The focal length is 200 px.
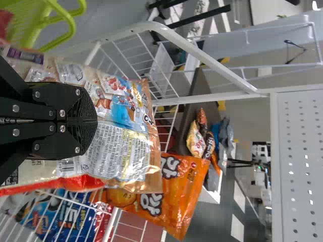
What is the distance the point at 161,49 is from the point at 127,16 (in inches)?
21.88

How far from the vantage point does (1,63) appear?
0.291 ft

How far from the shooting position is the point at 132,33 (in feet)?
1.386

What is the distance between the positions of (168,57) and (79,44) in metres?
2.144

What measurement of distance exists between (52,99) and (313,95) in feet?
1.641

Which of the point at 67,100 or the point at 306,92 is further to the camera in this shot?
the point at 306,92

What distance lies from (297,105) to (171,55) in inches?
97.38

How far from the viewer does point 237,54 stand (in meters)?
2.202

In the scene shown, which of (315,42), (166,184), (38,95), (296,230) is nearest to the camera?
(38,95)

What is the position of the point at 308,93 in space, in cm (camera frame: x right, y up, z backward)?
(31.7, 5.7, -43.3)

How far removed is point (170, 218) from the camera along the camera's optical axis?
0.375m

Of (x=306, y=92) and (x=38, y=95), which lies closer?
(x=38, y=95)

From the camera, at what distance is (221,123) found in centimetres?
168.3

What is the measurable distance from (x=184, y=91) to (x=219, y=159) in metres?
1.035

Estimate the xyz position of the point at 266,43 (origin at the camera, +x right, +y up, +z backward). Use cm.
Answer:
(103.9, 77.3, -199.1)

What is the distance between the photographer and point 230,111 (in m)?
2.035

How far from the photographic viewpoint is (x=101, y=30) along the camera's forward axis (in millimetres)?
1732

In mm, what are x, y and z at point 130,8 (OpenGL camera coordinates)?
(-347, 1167, -2058)

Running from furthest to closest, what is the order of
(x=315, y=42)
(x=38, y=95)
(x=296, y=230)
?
(x=315, y=42), (x=296, y=230), (x=38, y=95)

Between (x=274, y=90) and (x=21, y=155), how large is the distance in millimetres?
507

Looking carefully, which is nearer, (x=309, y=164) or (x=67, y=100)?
(x=67, y=100)

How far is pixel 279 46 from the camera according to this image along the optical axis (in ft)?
6.315

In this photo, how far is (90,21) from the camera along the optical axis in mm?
1624
